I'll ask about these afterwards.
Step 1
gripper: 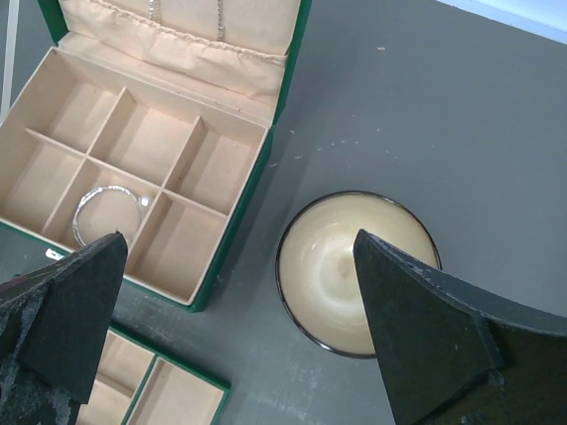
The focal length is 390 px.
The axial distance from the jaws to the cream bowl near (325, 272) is 0.089 m.
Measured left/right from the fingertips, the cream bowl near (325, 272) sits 0.073 m right.
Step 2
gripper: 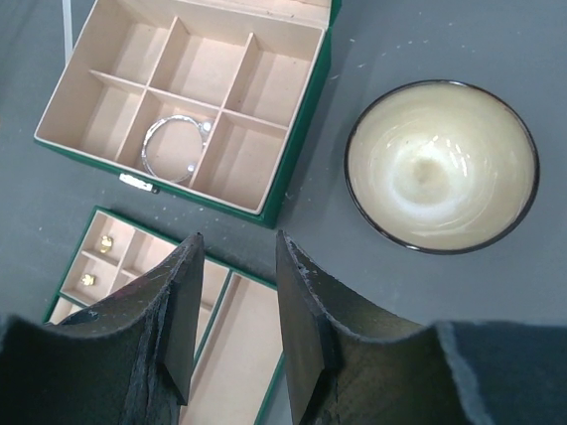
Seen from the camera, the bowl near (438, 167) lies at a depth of 0.326 m.
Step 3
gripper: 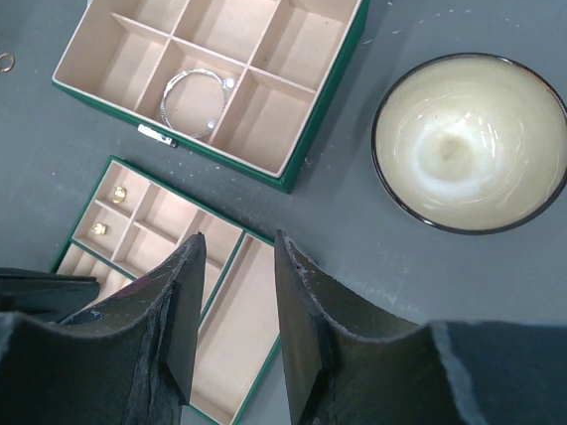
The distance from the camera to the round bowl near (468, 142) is 0.315 m.
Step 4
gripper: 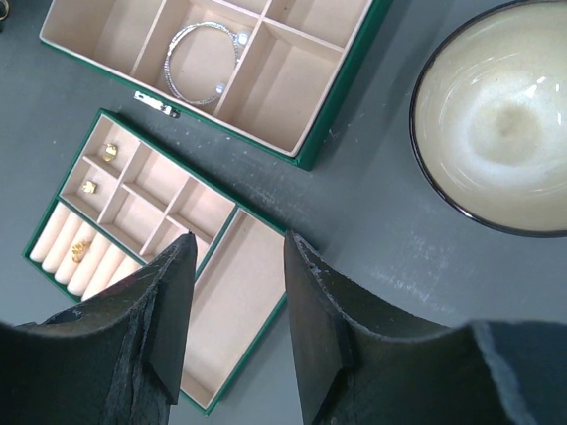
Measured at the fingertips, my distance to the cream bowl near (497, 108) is 0.214 m.
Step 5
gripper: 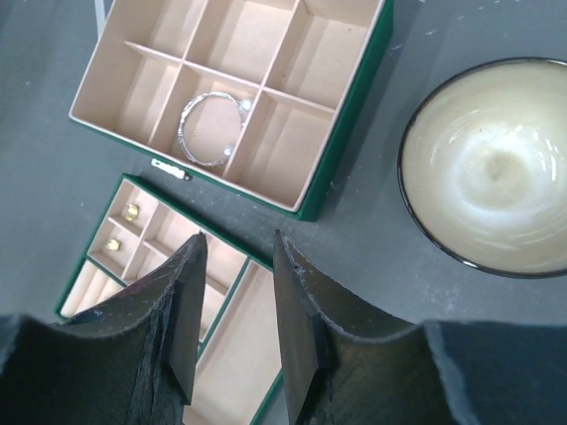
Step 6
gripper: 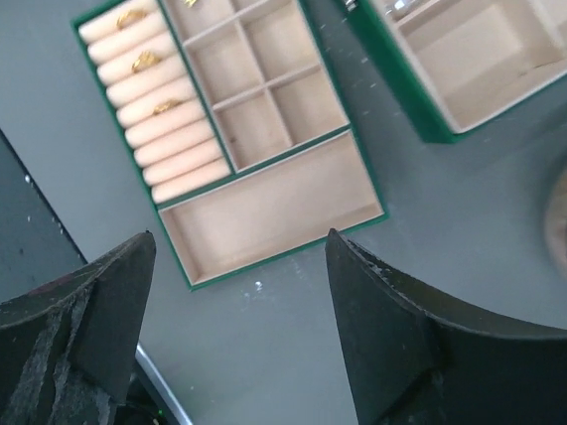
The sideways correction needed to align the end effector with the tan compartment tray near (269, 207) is 0.020 m right.
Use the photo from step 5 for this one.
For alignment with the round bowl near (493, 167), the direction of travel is right.
